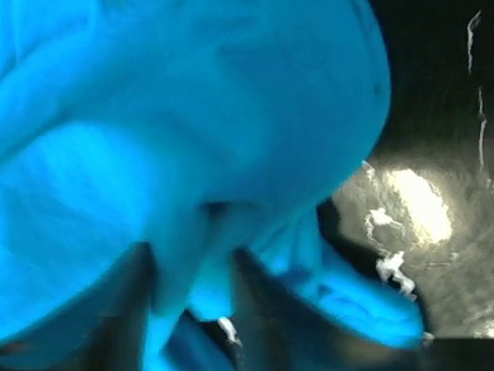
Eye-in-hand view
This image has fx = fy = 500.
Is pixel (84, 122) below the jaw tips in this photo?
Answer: No.
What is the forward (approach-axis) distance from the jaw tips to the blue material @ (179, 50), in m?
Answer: Around 0.036 m to go.
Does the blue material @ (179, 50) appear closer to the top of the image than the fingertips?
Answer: Yes.
